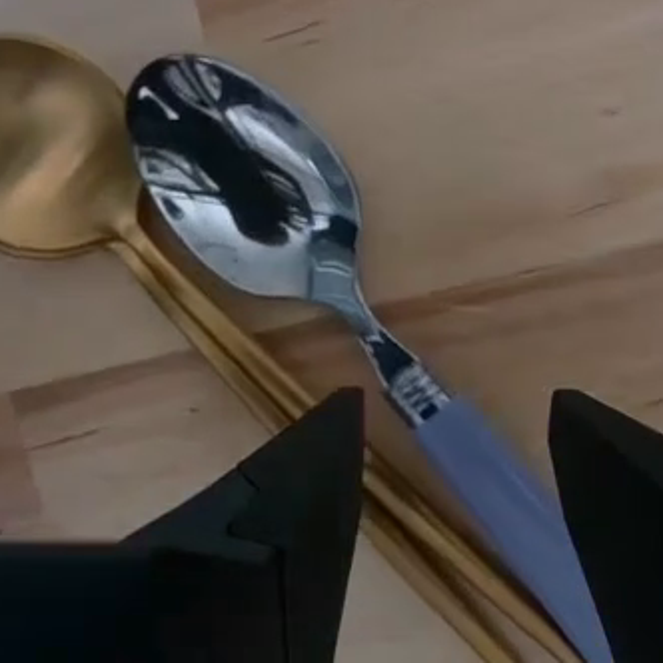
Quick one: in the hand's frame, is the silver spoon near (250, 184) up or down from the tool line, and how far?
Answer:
3.7 cm up
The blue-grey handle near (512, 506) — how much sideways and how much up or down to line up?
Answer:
1.1 cm to the right and 2.6 cm down
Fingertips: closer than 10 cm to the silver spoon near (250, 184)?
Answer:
yes
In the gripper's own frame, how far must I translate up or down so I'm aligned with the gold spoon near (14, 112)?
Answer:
4.9 cm up
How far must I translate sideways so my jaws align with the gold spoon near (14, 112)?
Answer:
8.1 cm to the left
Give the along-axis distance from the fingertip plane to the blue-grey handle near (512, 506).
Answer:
1.2 cm
